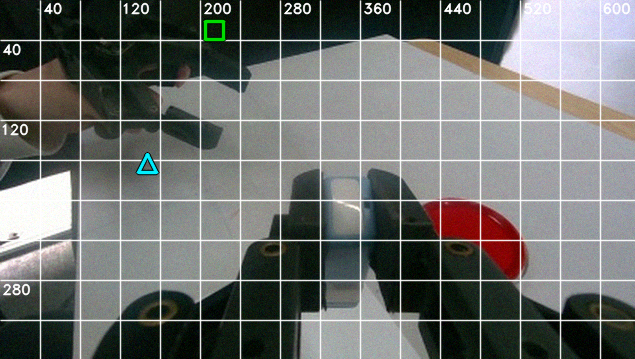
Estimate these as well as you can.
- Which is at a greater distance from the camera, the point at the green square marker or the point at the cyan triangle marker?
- The point at the green square marker is the farther one.
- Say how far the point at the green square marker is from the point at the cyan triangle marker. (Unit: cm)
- I'd say 92.2 centimetres.
